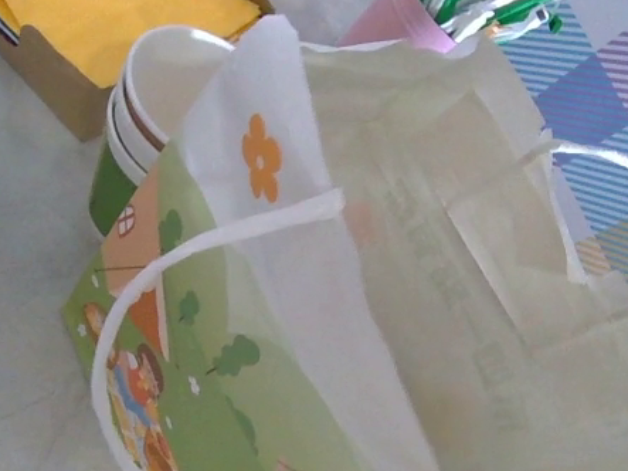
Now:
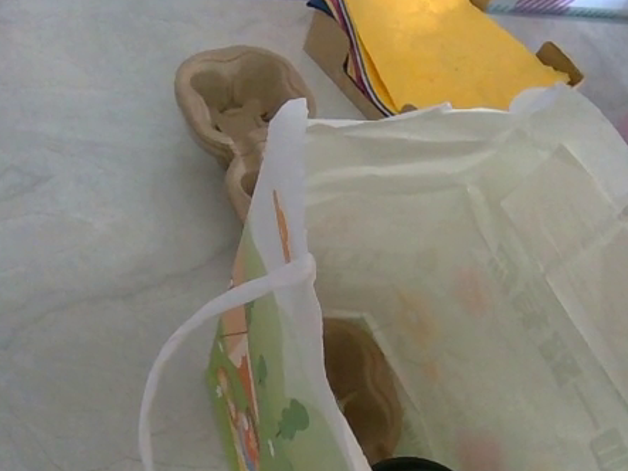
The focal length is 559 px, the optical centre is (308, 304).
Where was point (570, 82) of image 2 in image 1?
[262, 16]
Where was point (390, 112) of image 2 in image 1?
[10, 29]
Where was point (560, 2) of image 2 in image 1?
out of view
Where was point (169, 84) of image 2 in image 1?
out of view
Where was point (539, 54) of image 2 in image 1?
out of view
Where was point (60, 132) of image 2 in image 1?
out of view
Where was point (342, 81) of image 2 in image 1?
out of view
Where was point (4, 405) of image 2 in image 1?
out of view
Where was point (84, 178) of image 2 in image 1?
out of view
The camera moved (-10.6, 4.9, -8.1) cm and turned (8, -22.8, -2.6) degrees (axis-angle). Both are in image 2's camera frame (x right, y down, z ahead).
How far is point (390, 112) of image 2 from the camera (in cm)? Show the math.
Match in image 1: (10, 29)
Lens distortion: small
Corrected for the turn = (10, 29) rotated by (-8, 22.8, 2.6) degrees = (274, 138)
Shift in x = 274 - 390 = -116 px
Pixels from centre = 274 - 308 = -34 px
Depth = (focal length · move right - pixels from centre · move ahead) / shift = (559 · (-10.6) - (-34) · (-8.1)) / (-116) = (-5925.4 - 275.4) / (-116) = -6200.8 / (-116) = 53.5 cm
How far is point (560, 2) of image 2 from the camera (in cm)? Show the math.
Match in image 1: out of view, so can't triangulate
Depth by eye ≈ 73.9 cm
